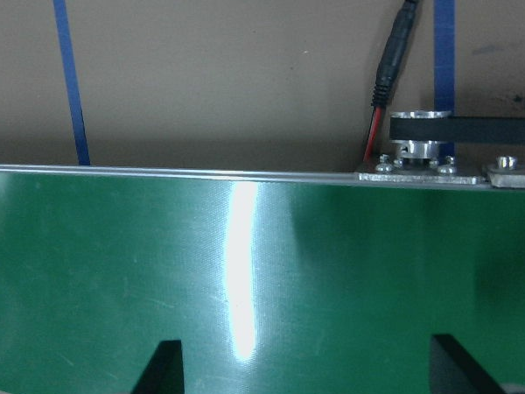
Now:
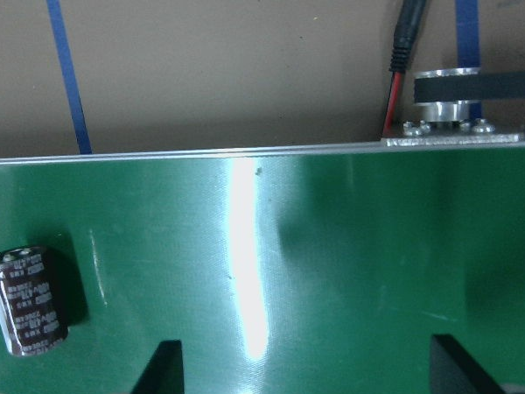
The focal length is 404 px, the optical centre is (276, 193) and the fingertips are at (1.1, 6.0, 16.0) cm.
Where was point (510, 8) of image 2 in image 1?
[484, 55]
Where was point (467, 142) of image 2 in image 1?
[430, 181]
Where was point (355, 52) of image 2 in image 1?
[341, 86]
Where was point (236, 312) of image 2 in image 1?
[227, 316]
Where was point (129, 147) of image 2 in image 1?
[128, 160]
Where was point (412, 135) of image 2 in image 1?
[383, 171]
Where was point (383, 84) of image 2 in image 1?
[365, 116]
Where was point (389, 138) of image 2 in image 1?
[361, 173]
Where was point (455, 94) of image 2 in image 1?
[426, 135]
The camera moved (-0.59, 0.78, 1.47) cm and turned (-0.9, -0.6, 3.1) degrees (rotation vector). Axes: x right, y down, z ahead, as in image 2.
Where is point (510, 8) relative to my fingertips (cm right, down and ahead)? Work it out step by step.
Match in image 1: (484, 55)
Lens distortion: small
With the camera's turn undone = (484, 55) rotated by (0.9, 0.6, -3.1) degrees = (483, 36)
Disparity in y = 36 − 8 = 28 px
Pixels from centre = 36 − 193 = -157 px
Depth = (focal length × move down − pixels from centre × move ahead) / disparity = (404 × 0.78 − (-157) × 1.47) / 28 = (315.12 − (-230.79)) / 28 = 545.91 / 28 = 19.5 cm
Right of the camera = (x − centre x) × depth / focal length = (510 − 276) × 19.5 / 404 = 11.3 cm
Down from the camera = (y − centre y) × depth / focal length = (8 − 193) × 19.5 / 404 = -8.9 cm
From the fingertips = (right, down, depth) − fingertips = (11.3, -8.9, 19.5) − (1.1, 6.0, 16.0) = (10.2, -14.9, 3.5) cm
If I closed now, would that point be between the fingertips? no
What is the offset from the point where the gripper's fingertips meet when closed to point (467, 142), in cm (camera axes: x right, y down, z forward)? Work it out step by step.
Match in image 1: (430, 181)
Lens distortion: small
With the camera's turn undone = (430, 181) rotated by (0.9, 0.6, -3.1) degrees = (434, 166)
Disparity in x = 434 − 467 = -33 px
Pixels from centre = 434 − 276 = 158 px
Depth = (focal length × move right − pixels from centre × move ahead) / disparity = (404 × (-0.59) − 158 × 1.47) / (-33) = (-238.36 − 232.26) / (-33) = -470.62 / (-33) = 14.3 cm
Right of the camera = (x − centre x) × depth / focal length = (467 − 276) × 14.3 / 404 = 6.8 cm
Down from the camera = (y − centre y) × depth / focal length = (142 − 193) × 14.3 / 404 = -1.8 cm
From the fingertips = (right, down, depth) − fingertips = (6.8, -1.8, 14.3) − (1.1, 6.0, 16.0) = (5.7, -7.8, -1.7) cm
If I closed now, would that point be between the fingertips? no
